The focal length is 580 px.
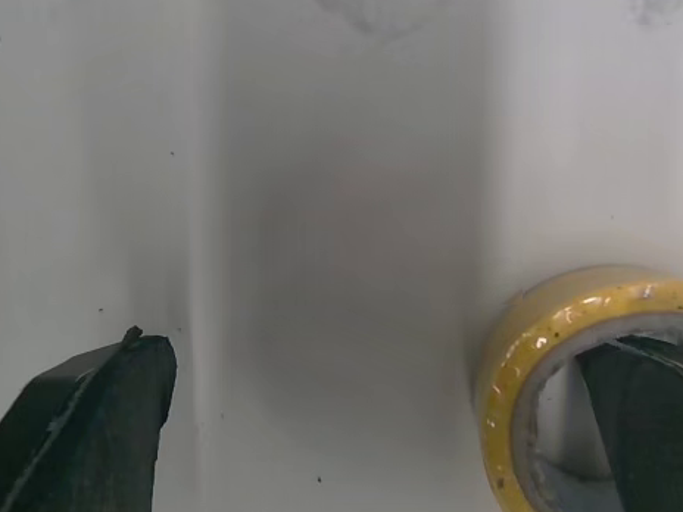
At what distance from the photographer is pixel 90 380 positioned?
69 mm

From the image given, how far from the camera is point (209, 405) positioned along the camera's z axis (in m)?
0.11

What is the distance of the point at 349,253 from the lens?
0.11m

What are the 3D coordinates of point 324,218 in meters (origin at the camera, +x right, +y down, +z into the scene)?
(-0.003, -0.007, 0.106)

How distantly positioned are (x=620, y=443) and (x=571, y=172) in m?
0.05

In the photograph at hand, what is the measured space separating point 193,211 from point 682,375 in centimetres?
8.2

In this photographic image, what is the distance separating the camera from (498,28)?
0.10m

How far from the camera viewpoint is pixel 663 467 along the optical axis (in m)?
0.07

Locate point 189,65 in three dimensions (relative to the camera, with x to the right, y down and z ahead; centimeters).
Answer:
(-2.8, -3.4, 10.6)

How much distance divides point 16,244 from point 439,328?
8.2 cm

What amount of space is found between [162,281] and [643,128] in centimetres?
9.1

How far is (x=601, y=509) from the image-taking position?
0.306ft

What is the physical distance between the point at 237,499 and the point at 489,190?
0.08 metres

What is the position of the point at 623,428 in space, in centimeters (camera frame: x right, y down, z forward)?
(4.1, 2.6, 8.5)

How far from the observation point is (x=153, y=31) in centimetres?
10.6

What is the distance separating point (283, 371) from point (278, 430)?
0.01 m

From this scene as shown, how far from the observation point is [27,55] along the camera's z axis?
0.353 ft

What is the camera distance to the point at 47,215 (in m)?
0.11
